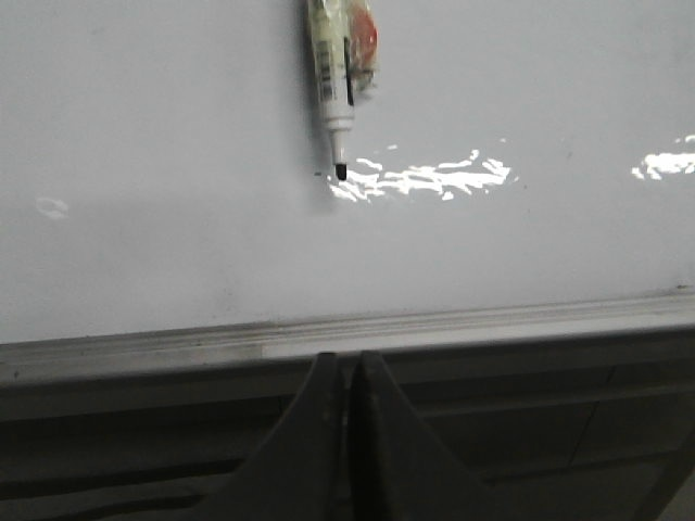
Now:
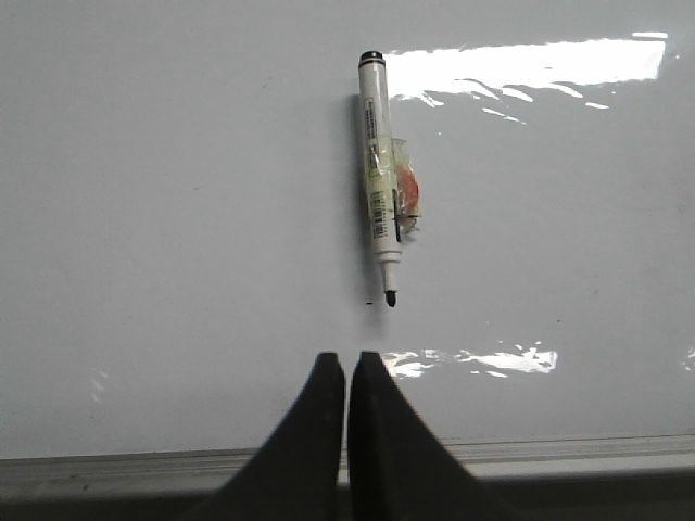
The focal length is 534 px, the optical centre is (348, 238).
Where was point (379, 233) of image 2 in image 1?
[327, 96]
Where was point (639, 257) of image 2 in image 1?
[621, 113]
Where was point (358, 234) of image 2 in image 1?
[303, 89]
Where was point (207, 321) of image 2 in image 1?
[129, 196]
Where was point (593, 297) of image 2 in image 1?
[564, 160]
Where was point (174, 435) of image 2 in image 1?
[107, 319]
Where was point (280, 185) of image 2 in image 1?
[202, 22]
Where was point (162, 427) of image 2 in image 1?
[92, 311]
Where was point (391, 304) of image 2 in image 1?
[342, 178]
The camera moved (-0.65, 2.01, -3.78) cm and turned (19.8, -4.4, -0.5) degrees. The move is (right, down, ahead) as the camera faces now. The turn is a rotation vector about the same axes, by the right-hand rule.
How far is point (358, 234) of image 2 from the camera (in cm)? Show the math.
Same point in image 1: (303, 89)
Lens distortion: small
With the camera's turn undone = (303, 89) rotated by (-19.8, 4.4, 0.5) degrees = (346, 277)
Disparity in y = 277 − 234 = 43 px
Pixels from centre = 277 − 238 = 39 px
Depth = (focal length × move down − pixels from centre × move ahead) ÷ disparity = (534 × 2.01 − 39 × (-3.78)) ÷ 43 = (1073.34 − (-147.42)) ÷ 43 = 1220.76 ÷ 43 = 28.4 cm
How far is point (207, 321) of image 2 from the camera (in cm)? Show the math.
Same point in image 1: (129, 196)
Lens distortion: small
With the camera's turn undone = (129, 196) rotated by (-19.8, 4.4, 0.5) degrees = (169, 381)
Disparity in y = 381 − 321 = 60 px
Pixels from centre = 381 − 238 = 143 px
Depth = (focal length × move down − pixels from centre × move ahead) ÷ disparity = (534 × 2.01 − 143 × (-3.78)) ÷ 60 = (1073.34 − (-540.54)) ÷ 60 = 1613.88 ÷ 60 = 26.9 cm
